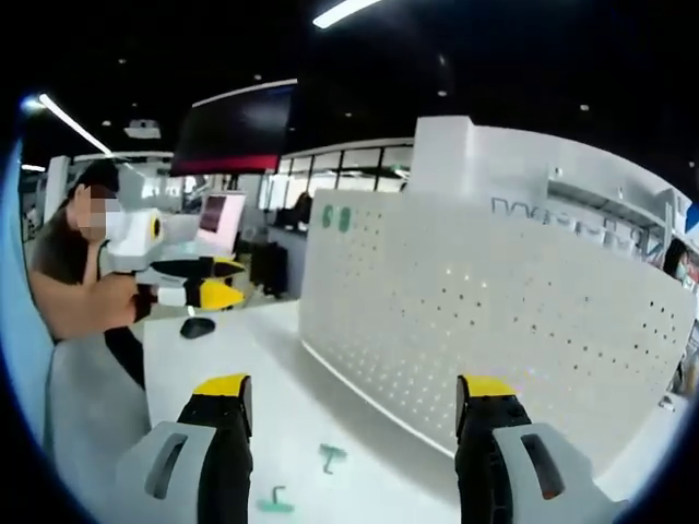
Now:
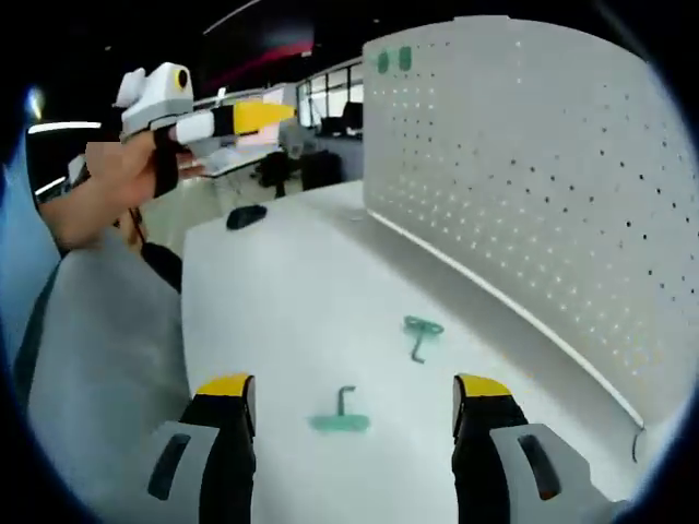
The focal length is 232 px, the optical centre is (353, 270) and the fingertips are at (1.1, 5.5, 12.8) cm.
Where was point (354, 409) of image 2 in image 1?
[284, 501]
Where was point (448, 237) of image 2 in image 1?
[361, 375]
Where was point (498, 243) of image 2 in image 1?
[402, 377]
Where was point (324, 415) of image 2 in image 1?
[264, 500]
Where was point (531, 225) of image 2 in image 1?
[430, 365]
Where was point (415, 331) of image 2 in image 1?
[327, 452]
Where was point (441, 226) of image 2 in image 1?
[356, 366]
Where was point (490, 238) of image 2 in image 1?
[396, 373]
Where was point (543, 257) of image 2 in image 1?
[438, 389]
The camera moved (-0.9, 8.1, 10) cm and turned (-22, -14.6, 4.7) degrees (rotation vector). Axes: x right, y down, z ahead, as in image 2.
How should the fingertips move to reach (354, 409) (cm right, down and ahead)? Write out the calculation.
In image 1: (284, 501)
Lens distortion: too large to triangulate
Depth ≈ 17.3 cm
Right of the camera ≈ 0.1 cm
Down from the camera ≈ 11.9 cm
Offset = (right, down, depth) − fingertips = (0.1, 11.9, 17.3) − (1.1, 5.5, 12.8) = (-1.0, 6.4, 4.5) cm
Between the fingers? no
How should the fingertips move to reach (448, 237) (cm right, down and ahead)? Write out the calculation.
In image 1: (361, 375)
Lens distortion: too large to triangulate
Depth ≈ 32.5 cm
Right of the camera ≈ 14.3 cm
Down from the camera ≈ -5.0 cm
Offset = (right, down, depth) − fingertips = (14.3, -5.0, 32.5) − (1.1, 5.5, 12.8) = (13.2, -10.5, 19.7) cm
Between the fingers? no
